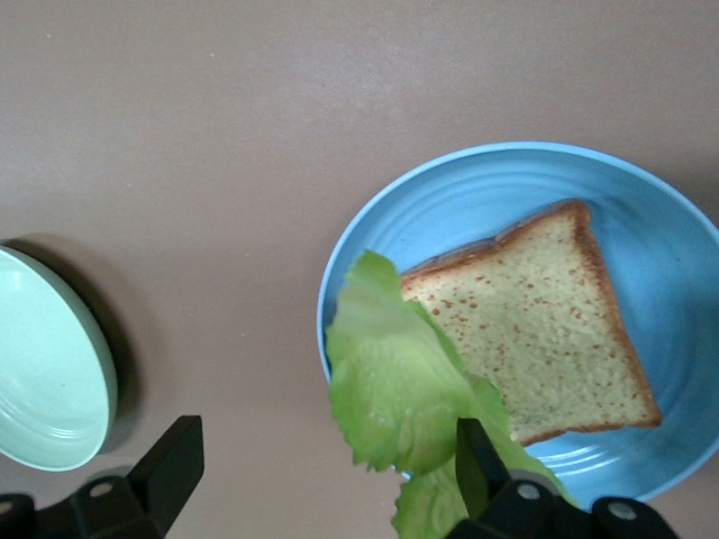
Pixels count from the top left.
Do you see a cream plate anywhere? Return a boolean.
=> false
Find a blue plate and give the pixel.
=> (629, 190)
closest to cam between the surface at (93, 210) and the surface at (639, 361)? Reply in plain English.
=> Of the surface at (93, 210) and the surface at (639, 361), the one in front from the camera's view is the surface at (639, 361).
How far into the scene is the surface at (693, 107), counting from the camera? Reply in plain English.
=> The picture puts the surface at (693, 107) at a depth of 18.2 cm.
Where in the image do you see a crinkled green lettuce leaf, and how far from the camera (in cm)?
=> (393, 382), 14.9 cm
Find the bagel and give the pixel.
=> This photo doesn't show any bagel.
